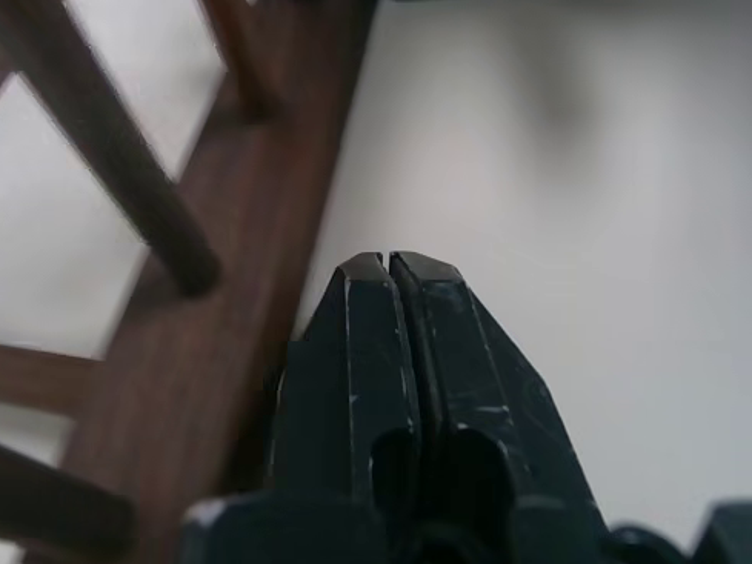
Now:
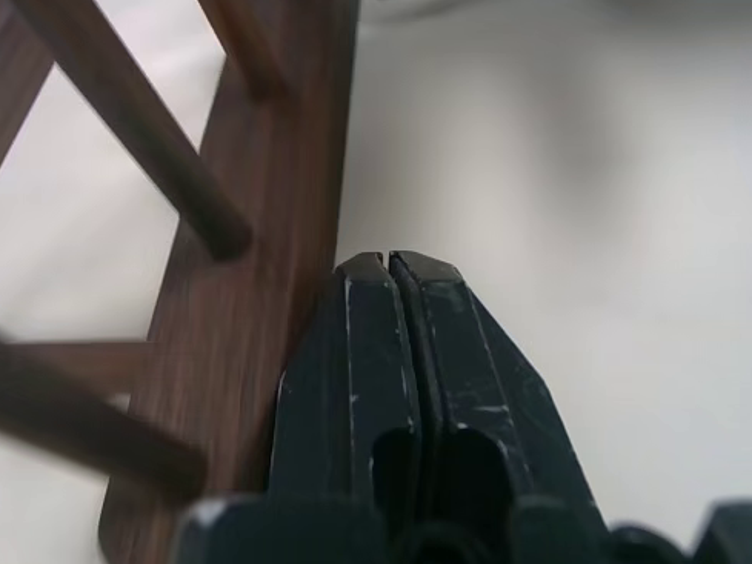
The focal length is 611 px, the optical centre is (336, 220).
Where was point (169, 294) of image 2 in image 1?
on the gripper
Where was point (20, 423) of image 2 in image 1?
on the gripper
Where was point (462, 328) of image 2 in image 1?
on the gripper
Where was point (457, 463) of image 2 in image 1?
on the gripper
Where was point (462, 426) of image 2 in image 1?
on the gripper
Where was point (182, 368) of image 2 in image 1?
moved
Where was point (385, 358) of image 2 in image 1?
on the gripper
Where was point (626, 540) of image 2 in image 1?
on the gripper
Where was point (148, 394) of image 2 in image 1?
on the gripper
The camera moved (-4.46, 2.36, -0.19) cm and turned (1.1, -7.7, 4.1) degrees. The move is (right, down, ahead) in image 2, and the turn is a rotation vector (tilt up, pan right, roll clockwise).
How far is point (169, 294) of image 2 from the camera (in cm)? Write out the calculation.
Match in image 1: it moves with the camera, so can't triangulate
Depth ≈ 9.6 cm
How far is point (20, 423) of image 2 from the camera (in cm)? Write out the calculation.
Match in image 1: it moves with the camera, so can't triangulate
Depth ≈ 6.1 cm
